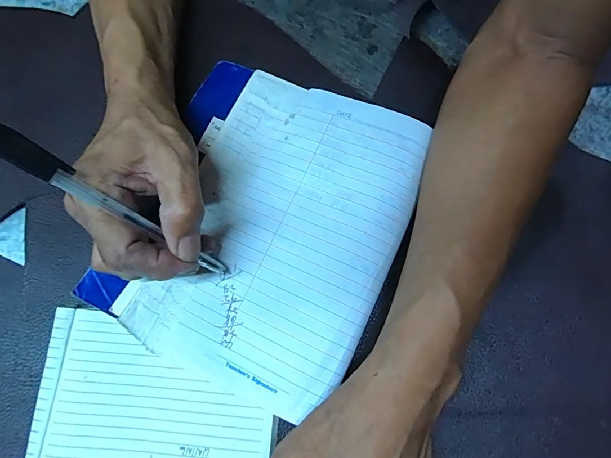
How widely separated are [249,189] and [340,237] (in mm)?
74

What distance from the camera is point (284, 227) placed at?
0.259m

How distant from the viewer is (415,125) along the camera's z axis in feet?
0.874

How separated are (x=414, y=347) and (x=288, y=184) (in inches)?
5.21

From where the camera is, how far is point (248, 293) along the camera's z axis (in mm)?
250

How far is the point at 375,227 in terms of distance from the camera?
251mm

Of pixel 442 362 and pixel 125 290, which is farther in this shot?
pixel 125 290

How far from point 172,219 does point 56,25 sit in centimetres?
25.1

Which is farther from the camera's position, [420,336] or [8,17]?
[8,17]

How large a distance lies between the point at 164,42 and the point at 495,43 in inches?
8.88

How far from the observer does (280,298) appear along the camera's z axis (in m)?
0.248

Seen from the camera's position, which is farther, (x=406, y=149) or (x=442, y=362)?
(x=406, y=149)

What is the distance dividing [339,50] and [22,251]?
291 mm

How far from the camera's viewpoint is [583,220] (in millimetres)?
271

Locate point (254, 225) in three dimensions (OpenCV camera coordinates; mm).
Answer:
(-35, -2, 263)

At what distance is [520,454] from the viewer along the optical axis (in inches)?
9.16

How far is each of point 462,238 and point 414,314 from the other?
51 mm

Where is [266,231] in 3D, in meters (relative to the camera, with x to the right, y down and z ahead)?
(-0.027, 0.002, 0.260)

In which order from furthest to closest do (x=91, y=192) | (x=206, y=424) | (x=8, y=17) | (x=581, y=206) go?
(x=8, y=17) > (x=581, y=206) > (x=206, y=424) > (x=91, y=192)

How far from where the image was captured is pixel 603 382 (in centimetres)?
24.0

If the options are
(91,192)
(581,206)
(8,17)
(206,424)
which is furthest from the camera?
(8,17)

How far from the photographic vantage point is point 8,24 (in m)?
0.326

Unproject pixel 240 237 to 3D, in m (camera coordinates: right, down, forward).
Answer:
(-0.045, 0.006, 0.262)
